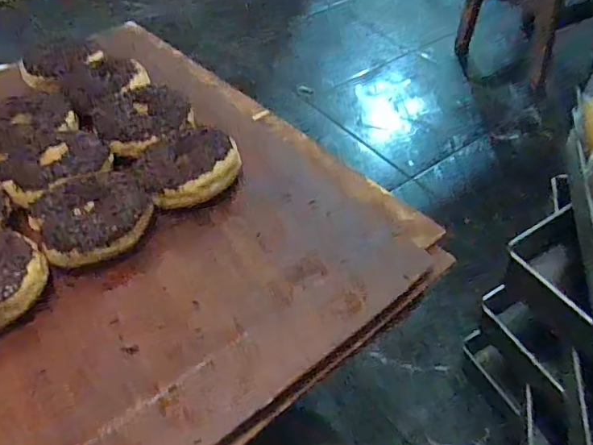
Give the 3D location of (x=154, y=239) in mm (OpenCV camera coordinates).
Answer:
(-121, 15, 438)

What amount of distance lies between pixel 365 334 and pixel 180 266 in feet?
0.526

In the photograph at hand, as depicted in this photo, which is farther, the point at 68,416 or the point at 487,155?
the point at 487,155

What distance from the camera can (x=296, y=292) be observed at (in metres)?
0.390

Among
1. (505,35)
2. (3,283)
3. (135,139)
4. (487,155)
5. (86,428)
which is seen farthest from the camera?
(505,35)

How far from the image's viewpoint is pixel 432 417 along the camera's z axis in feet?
2.348

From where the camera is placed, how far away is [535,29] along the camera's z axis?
1.422m

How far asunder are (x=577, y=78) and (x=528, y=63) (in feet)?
0.485

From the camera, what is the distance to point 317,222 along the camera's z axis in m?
0.441

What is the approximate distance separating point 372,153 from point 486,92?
46.8 cm

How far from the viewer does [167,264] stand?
1.369ft

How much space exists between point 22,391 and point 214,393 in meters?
0.131

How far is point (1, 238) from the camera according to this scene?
41.6 cm

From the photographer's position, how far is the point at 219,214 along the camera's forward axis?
45.7 cm

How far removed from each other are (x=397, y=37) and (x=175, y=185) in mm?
1390

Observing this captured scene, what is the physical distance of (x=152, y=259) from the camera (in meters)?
0.421

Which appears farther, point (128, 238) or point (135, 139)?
point (135, 139)

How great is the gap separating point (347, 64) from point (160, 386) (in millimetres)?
1385

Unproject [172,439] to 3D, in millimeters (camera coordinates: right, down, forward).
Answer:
(-78, 139, 321)

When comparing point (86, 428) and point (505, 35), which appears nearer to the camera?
point (86, 428)

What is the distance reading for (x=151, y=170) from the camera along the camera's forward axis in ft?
1.507

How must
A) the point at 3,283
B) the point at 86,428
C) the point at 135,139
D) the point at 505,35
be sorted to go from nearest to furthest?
the point at 86,428
the point at 3,283
the point at 135,139
the point at 505,35

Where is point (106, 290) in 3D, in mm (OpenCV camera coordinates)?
(-148, 54, 404)
